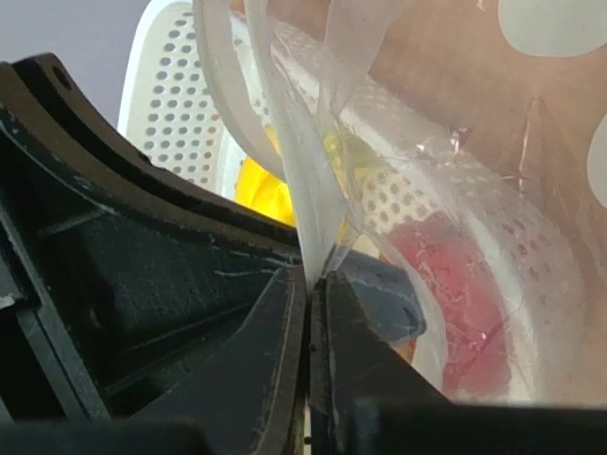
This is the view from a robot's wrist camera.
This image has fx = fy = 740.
| the surface at <161, 148> observed depth | 57.0 centimeters |
| farther of the surface at <40, 340> and the surface at <115, 441> | The surface at <40, 340> |
| the surface at <135, 0> → the surface at <115, 441> length | 59.4 centimeters |
